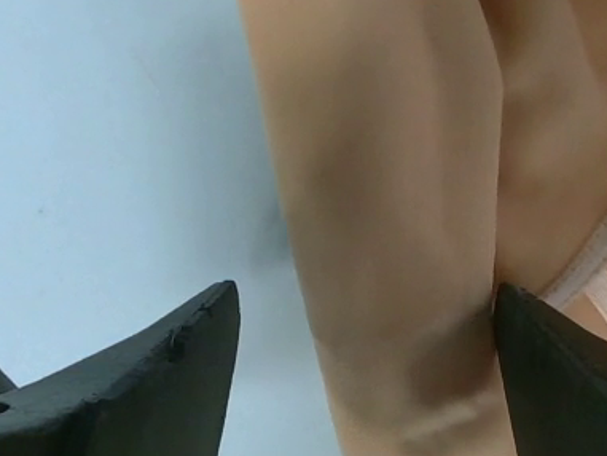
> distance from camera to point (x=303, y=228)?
12.9 cm
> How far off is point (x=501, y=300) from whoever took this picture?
14.1 cm
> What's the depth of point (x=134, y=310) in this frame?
17.5 cm
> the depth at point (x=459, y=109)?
12.0 cm
